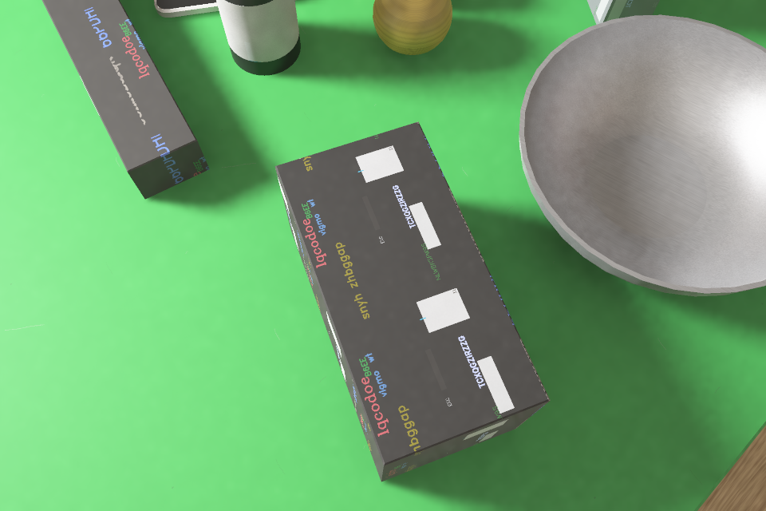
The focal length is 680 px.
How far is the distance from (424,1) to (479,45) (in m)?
0.071

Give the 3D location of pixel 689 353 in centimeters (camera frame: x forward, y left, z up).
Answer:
(41.6, -18.8, -6.0)

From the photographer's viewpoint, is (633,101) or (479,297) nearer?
(479,297)

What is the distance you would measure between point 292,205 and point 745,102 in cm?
31.8

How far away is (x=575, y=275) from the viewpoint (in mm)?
435

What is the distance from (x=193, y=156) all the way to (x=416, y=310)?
19.7cm

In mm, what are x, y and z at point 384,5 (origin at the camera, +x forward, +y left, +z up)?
(462, -1, 171)

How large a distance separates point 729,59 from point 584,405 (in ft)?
0.826

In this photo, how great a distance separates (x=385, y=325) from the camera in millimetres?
332

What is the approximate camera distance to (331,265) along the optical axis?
34.4 cm

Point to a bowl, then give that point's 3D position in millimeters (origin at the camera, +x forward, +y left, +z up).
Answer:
[653, 152], at (468, -187, 71)

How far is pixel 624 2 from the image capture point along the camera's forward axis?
48.9 centimetres

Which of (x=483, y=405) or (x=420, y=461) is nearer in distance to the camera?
(x=483, y=405)

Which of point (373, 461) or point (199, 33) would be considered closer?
point (373, 461)

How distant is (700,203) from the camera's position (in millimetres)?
453

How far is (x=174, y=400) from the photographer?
399 millimetres

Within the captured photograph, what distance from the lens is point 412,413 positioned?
1.034 ft

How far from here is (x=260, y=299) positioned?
425 mm
